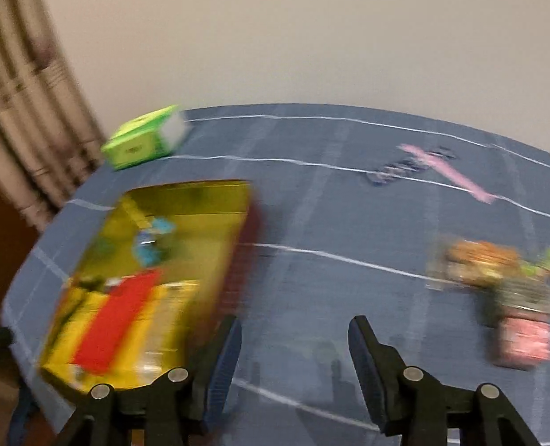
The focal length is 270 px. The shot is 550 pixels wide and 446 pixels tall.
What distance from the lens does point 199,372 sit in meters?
0.074

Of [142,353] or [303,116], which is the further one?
[303,116]

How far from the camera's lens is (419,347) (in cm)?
16.4

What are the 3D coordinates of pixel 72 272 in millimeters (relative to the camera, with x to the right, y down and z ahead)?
(-285, 59, 300)

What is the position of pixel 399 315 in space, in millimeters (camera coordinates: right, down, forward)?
(95, 70, 185)

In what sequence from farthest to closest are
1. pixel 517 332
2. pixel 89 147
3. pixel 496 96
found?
pixel 89 147
pixel 496 96
pixel 517 332

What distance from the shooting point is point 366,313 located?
193mm

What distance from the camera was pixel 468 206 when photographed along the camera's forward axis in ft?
0.781

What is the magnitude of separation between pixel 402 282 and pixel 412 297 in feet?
0.051

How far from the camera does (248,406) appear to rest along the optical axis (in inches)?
6.40

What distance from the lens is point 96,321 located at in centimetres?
18.7

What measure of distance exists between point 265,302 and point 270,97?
0.399m

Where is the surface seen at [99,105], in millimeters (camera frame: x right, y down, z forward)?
(-571, -396, 698)

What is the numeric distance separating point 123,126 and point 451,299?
22.49 inches

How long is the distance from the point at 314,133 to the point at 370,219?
18.1 cm

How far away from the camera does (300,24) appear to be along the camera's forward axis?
13.97 inches

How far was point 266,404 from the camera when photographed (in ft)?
0.530

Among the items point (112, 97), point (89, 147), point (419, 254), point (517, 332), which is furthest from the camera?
point (89, 147)

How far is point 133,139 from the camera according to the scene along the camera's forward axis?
408 mm

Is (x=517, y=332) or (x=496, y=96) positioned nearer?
(x=517, y=332)

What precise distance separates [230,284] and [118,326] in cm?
9.9

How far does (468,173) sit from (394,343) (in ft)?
0.770

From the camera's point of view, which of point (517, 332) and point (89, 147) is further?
point (89, 147)
